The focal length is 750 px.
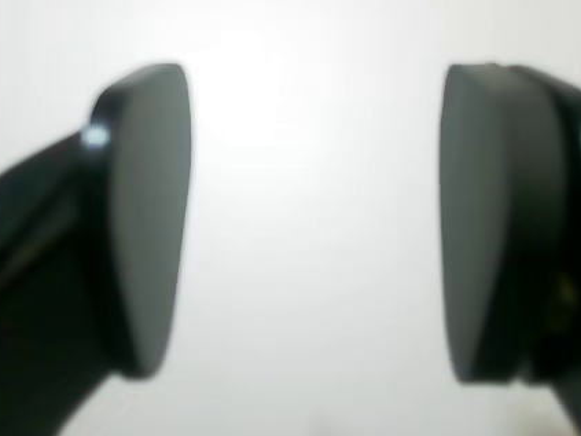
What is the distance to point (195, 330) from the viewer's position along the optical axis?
0.651ft

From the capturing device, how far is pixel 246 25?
222mm

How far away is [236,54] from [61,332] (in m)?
0.15

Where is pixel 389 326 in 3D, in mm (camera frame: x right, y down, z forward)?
(25, 27, 189)

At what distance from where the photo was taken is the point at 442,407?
18.1 centimetres

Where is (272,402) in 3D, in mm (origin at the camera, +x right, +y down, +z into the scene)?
(-4, 45, 189)

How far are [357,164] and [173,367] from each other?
72 millimetres

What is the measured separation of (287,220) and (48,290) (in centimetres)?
12.3

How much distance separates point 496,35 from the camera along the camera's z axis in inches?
8.13

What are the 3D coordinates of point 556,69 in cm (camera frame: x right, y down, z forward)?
(7.4, -4.1, 20.0)

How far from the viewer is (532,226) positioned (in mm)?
81

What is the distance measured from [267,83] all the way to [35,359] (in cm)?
14.6

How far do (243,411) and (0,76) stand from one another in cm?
12.9

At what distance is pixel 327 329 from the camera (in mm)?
192

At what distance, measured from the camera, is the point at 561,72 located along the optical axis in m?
0.20

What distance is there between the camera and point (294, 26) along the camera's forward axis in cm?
21.9

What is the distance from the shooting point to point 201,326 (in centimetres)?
19.8
